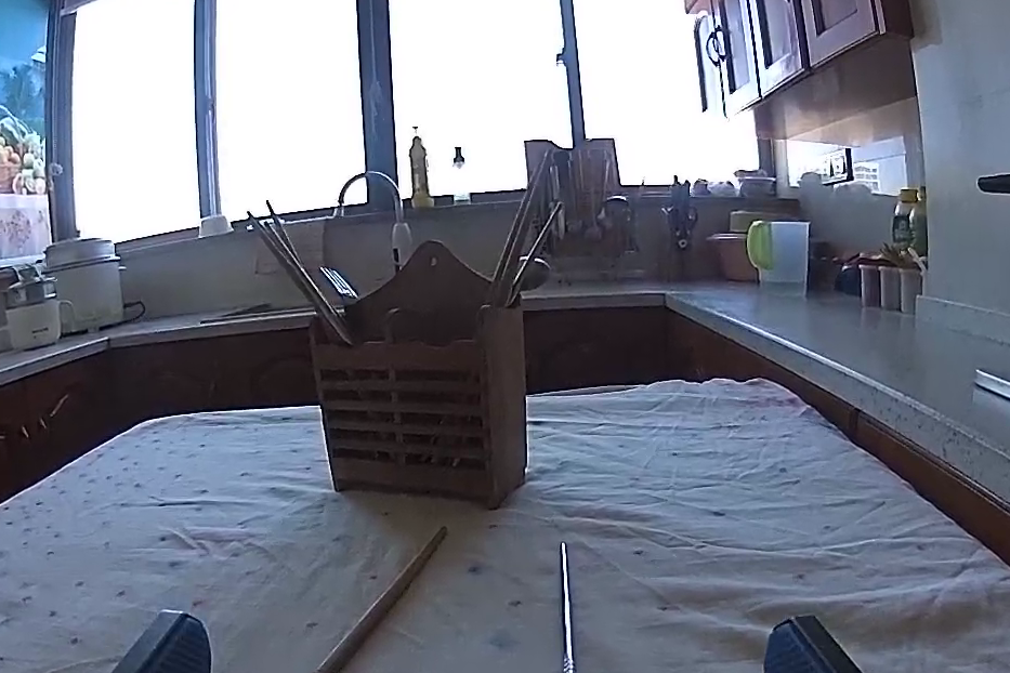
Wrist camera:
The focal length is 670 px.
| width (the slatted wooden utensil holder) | 160mm. |
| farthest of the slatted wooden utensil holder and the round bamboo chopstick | The slatted wooden utensil holder. |
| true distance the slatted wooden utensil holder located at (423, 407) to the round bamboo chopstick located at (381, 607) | 174mm. |
